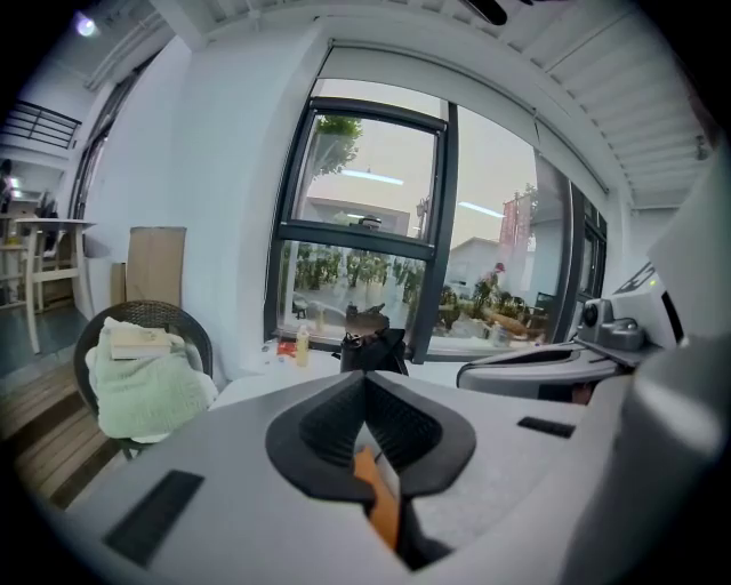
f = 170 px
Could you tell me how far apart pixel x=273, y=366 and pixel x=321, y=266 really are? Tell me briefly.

The distance of pixel x=273, y=366 from pixel x=321, y=266 is about 604 mm.

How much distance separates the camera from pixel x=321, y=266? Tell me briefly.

The distance from the camera to pixel x=321, y=266 is 1012 mm.

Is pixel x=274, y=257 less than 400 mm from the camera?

No.

